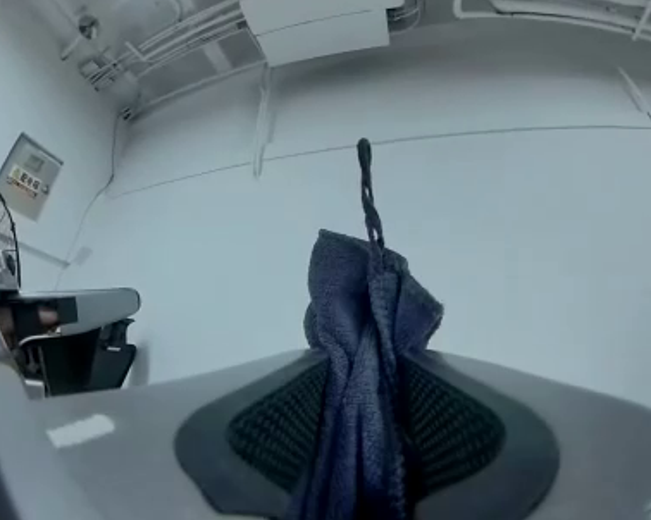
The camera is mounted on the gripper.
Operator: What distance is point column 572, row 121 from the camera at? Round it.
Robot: Depth: 0.95 metres.
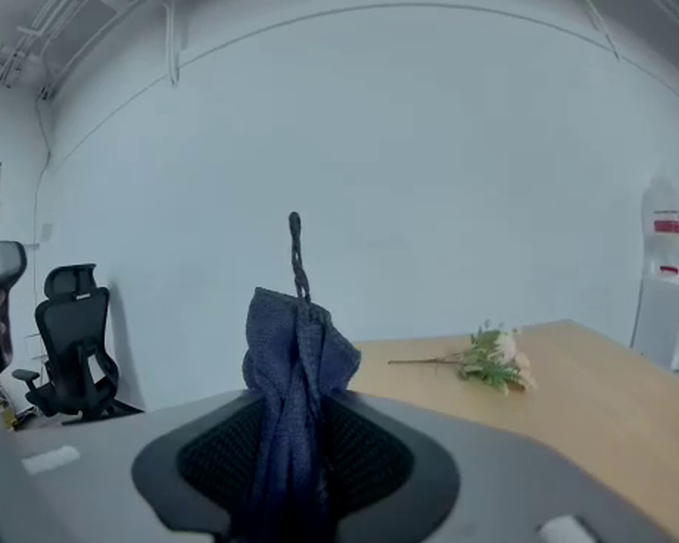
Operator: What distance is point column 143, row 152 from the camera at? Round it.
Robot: Depth: 0.80 metres.
